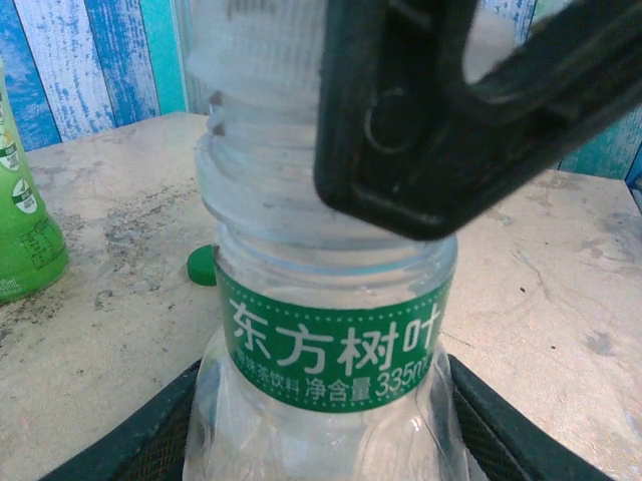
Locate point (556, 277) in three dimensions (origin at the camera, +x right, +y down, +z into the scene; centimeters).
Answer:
(17.4, 2.7, 29.0)

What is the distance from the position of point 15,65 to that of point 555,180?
2.254 feet

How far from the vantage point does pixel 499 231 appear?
1.143 feet

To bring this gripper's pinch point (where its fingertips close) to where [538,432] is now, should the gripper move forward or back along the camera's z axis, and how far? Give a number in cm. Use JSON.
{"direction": "back", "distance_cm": 3.6}

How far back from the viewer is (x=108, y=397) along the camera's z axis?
7.57 inches

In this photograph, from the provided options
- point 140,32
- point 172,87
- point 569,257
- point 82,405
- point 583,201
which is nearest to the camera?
point 82,405

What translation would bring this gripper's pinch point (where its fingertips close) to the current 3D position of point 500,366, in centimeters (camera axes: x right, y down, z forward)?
(9.7, 3.6, 11.9)

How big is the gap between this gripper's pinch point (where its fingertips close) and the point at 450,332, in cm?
16.3

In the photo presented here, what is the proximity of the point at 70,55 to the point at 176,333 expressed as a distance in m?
0.53

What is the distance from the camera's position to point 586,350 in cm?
22.7

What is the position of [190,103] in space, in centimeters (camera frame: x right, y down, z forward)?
(-25.7, -26.6, 75.4)

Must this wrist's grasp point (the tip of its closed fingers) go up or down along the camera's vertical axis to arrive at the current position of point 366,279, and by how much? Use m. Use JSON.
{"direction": "up", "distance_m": 0.027}

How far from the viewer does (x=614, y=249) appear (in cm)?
32.8

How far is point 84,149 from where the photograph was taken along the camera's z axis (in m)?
0.52

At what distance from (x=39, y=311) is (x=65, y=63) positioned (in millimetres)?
459

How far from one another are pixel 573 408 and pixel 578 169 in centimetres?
45.4

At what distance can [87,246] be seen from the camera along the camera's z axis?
31.3 centimetres

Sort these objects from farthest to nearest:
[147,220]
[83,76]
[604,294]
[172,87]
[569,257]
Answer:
[172,87], [83,76], [147,220], [569,257], [604,294]

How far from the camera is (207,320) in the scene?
242mm

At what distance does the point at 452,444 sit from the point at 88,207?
39.1 cm

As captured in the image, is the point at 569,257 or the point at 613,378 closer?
the point at 613,378

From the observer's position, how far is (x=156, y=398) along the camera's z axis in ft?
0.24

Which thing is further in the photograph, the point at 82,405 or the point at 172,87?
the point at 172,87

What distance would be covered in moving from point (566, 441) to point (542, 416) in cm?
1.4

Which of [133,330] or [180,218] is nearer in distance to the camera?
[133,330]

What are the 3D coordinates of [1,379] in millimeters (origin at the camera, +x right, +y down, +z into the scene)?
(-166, 71, 200)

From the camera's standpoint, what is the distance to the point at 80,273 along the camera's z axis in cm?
28.2
